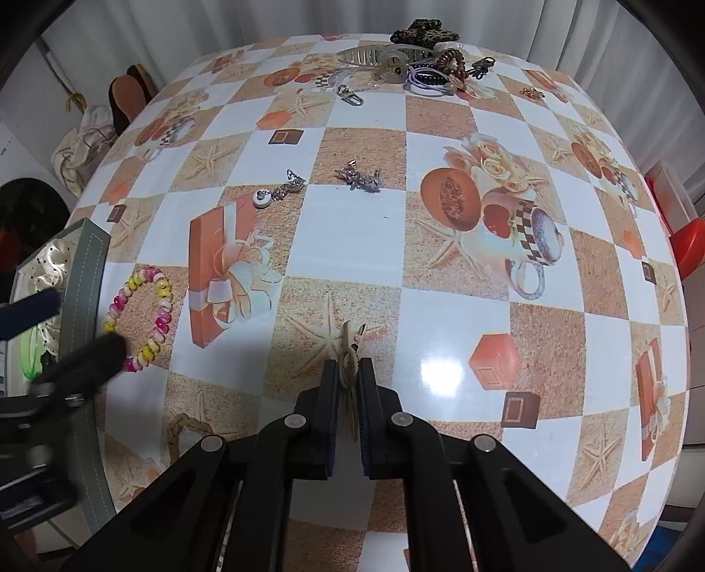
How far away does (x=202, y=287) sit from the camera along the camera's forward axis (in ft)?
0.492

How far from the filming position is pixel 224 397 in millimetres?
129

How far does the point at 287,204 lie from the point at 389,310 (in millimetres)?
93

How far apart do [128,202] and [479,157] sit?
30.9 cm

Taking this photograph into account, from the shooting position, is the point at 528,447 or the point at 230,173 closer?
the point at 528,447

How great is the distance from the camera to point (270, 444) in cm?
6.4

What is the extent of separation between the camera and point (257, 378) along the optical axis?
13.2 centimetres

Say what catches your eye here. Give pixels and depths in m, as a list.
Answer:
- cream hair clip [350, 347]: 0.134 m
- checkered tablecloth [352, 246]: 0.150 m

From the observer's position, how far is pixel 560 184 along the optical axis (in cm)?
15.8

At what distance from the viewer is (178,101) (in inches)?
9.44

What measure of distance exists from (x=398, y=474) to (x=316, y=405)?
0.115ft

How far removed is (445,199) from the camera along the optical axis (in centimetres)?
15.7

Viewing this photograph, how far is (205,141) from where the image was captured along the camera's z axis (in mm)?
198

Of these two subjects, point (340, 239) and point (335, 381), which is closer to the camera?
point (335, 381)

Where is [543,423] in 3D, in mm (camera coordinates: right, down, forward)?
(112, 70, 111)

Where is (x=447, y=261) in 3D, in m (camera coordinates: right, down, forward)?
(0.057, -0.022, 0.144)

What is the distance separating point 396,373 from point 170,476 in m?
0.107

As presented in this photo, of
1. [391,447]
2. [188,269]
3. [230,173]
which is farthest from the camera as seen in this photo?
[230,173]
